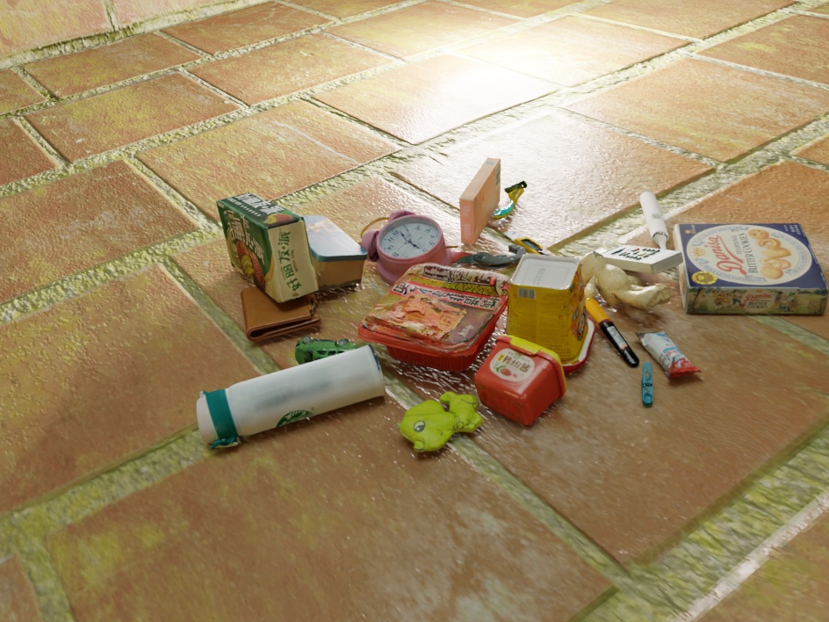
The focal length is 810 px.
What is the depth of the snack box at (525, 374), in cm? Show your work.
Opposite edges: (489, 354), (561, 397)
Actual size ≈ 10.0 cm
Size in the image = √((561 - 489)² + (397 - 354)²) = 84 px
Depth = focal length × actual size / size in the image = 810 × 10.0 / 84 = 96.4 cm
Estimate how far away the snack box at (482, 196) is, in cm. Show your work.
Opposite edges: (499, 159), (463, 243)
Actual size ≈ 15.3 cm
Size in the image = √((499 - 463)² + (243 - 159)²) = 91 px
Depth = focal length × actual size / size in the image = 810 × 15.3 / 91 = 136.2 cm
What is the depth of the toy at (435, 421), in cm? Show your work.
Opposite edges: (403, 437), (478, 399)
Actual size ≈ 9.8 cm
Size in the image = √((478 - 403)² + (437 - 399)²) = 84 px
Depth = focal length × actual size / size in the image = 810 × 9.8 / 84 = 94.5 cm
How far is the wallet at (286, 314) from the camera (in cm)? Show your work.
Opposite edges: (243, 316), (319, 316)
Actual size ≈ 11.1 cm
Size in the image = 319 - 243 = 76 px
Depth = focal length × actual size / size in the image = 810 × 11.1 / 76 = 118.3 cm
